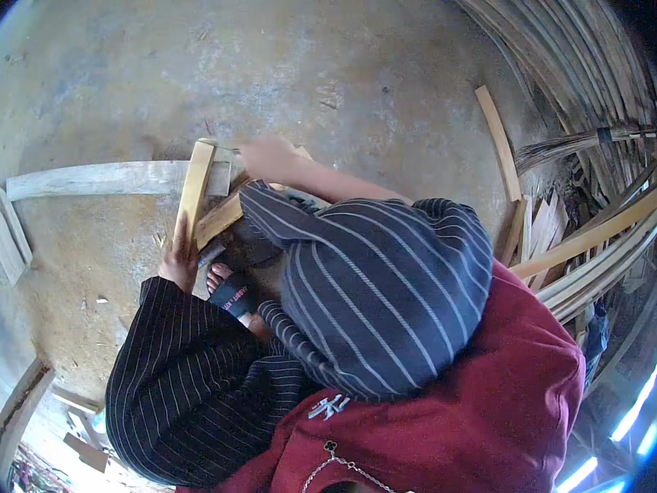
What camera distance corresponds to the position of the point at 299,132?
501 mm

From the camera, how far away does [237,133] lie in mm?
462

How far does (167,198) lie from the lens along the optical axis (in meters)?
0.457

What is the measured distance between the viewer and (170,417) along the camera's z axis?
235 millimetres

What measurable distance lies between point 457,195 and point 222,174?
0.659 meters

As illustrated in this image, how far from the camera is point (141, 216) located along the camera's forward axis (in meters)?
0.449

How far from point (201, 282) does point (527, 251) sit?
112.7 centimetres

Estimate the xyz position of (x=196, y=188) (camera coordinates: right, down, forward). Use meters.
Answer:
(-0.238, -0.107, 0.405)

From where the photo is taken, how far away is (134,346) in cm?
25.5

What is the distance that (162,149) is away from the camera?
1.380ft

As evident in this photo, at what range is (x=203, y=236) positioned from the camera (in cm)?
48.1

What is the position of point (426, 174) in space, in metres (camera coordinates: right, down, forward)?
(0.274, -0.201, 0.646)

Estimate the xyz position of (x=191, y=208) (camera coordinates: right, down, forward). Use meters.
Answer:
(-0.253, -0.072, 0.415)

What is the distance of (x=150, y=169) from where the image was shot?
1.268 ft
